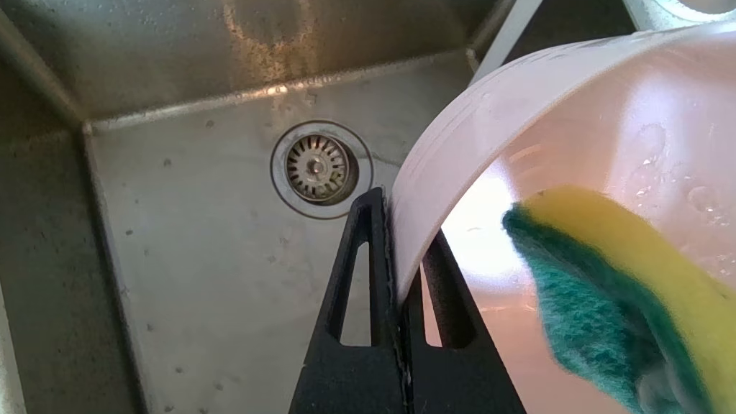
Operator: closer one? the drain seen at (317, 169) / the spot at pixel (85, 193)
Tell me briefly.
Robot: The closer one is the spot at pixel (85, 193).
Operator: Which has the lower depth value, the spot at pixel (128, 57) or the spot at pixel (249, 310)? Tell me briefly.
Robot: Pretty sure it's the spot at pixel (128, 57).
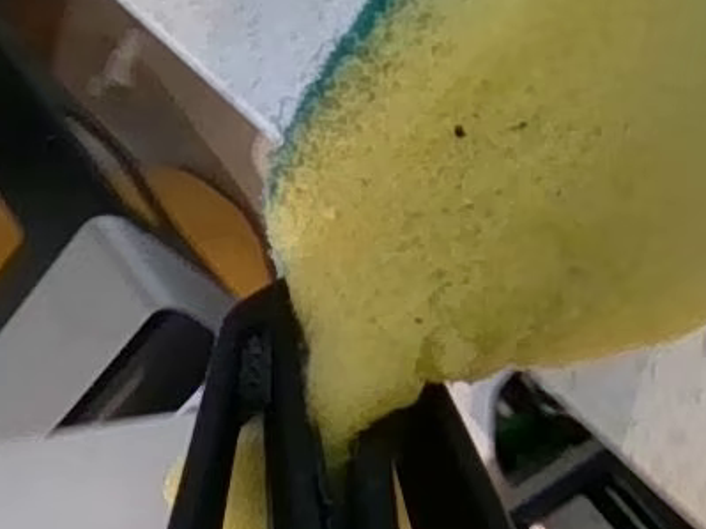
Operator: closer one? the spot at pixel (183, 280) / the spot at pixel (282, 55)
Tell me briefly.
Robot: The closer one is the spot at pixel (282, 55).
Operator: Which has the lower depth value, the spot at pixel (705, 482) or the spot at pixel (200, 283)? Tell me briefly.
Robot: Pretty sure it's the spot at pixel (705, 482).
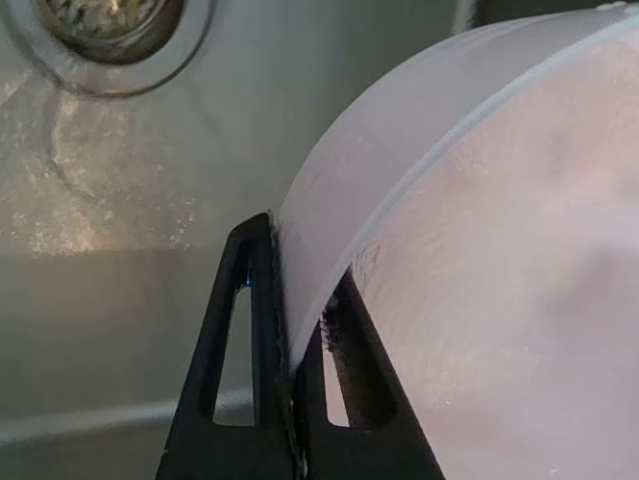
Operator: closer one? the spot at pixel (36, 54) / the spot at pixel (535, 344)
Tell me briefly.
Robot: The closer one is the spot at pixel (535, 344).
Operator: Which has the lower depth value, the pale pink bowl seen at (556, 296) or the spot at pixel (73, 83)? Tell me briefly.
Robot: Pretty sure it's the pale pink bowl seen at (556, 296).
